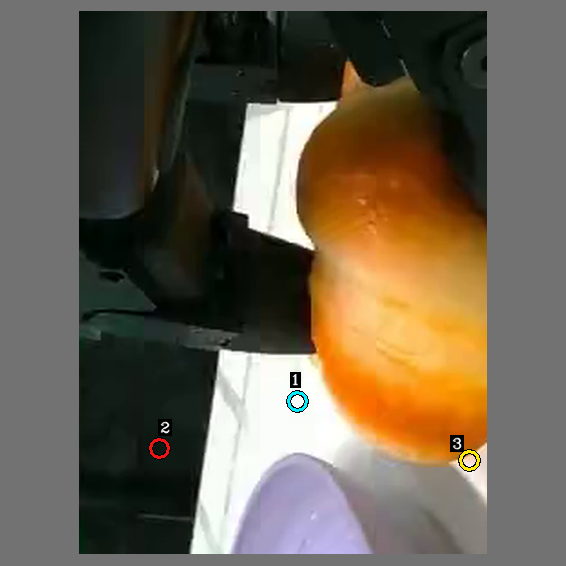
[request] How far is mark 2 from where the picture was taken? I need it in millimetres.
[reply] Its depth is about 762 millimeters.
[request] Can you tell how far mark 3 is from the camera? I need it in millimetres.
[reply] About 175 millimeters from the camera.
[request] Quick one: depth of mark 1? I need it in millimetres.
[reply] 317 millimeters from the camera.
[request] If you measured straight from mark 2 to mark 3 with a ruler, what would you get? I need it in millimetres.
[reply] About 626 millimeters, straight-line.
